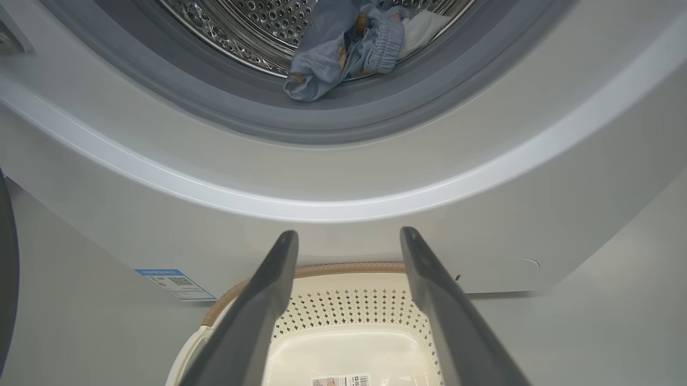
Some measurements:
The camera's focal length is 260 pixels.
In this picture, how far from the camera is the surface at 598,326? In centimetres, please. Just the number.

41.2

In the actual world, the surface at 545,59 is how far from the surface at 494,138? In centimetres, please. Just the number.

5.9

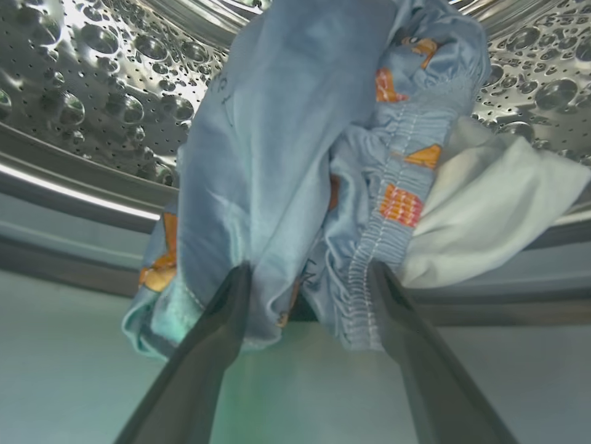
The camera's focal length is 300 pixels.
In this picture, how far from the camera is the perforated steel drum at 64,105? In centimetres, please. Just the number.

22.6

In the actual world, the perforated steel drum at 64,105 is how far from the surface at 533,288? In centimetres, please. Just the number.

30.1

